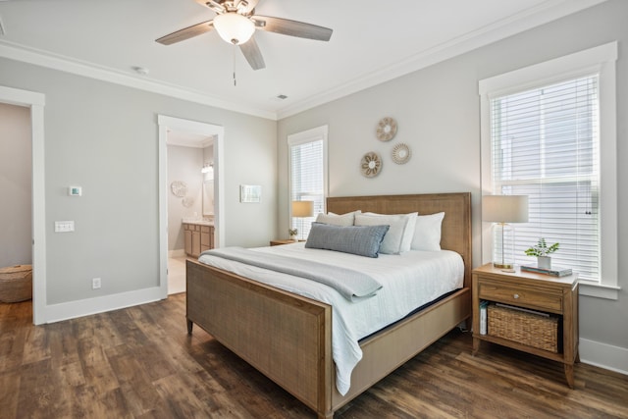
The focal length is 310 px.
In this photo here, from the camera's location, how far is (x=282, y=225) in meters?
5.40

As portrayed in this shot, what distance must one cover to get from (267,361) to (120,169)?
3124mm

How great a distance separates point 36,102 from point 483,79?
4509 mm

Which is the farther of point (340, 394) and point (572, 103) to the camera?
point (572, 103)

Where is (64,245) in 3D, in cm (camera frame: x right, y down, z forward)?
(-276, 40, 347)

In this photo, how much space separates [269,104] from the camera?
4988 mm

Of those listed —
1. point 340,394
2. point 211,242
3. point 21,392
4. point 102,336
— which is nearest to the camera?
point 340,394

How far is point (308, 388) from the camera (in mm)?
1724

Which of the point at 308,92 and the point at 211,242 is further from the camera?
the point at 211,242

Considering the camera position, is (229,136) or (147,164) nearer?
(147,164)

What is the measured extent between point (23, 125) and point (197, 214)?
12.5 feet

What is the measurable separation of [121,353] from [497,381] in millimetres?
2930

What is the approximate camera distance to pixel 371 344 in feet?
6.23

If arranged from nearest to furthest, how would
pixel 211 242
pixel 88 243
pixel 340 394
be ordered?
pixel 340 394 < pixel 88 243 < pixel 211 242

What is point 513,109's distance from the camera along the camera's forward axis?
9.23ft

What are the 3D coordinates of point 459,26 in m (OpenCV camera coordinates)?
(1.32, -1.65, 2.84)

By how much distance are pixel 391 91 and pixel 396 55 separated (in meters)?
0.44

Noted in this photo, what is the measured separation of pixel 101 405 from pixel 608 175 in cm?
380

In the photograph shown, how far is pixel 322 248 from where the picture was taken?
3250 mm

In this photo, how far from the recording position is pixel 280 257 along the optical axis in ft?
8.68

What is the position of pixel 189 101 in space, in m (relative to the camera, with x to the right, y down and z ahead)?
(-1.74, -1.51, 4.41)

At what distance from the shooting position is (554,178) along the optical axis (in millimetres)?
2570

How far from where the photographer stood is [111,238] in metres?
3.79
